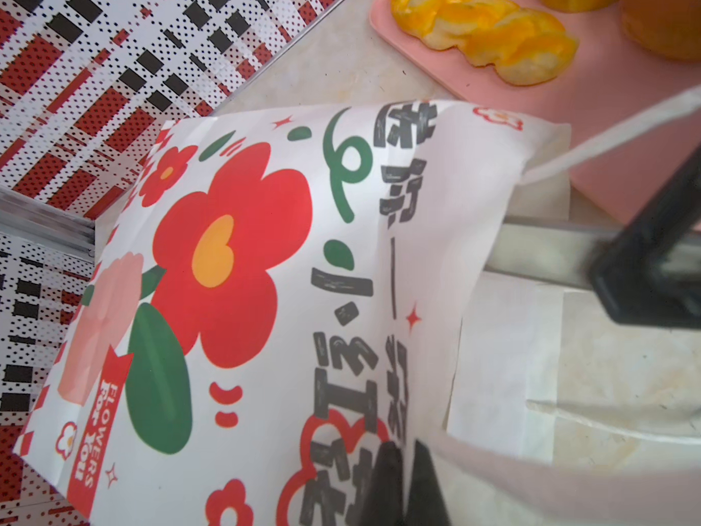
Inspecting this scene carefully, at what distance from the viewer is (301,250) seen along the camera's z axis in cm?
14.4

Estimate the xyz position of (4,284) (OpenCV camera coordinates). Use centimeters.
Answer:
(-40.0, 2.4, 47.3)

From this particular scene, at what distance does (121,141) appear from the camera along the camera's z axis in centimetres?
51.5

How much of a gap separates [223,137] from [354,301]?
0.434 ft

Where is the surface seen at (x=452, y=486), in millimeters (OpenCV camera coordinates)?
(59, 119, 189)

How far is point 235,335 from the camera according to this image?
0.151 metres

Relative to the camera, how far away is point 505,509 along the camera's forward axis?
0.565 feet

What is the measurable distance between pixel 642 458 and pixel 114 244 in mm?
320

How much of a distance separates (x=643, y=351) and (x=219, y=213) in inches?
9.06

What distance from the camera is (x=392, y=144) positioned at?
132mm

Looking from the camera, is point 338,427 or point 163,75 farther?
point 163,75

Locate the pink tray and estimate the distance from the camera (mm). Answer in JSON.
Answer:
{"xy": [600, 84], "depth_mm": 220}

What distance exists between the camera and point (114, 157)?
1.726 feet

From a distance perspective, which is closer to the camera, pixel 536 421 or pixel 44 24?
pixel 536 421

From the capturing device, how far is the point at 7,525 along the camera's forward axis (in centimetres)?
35.4

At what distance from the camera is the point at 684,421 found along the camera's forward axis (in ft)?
0.476

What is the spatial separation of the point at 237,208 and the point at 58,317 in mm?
459

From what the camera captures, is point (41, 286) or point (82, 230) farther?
point (82, 230)
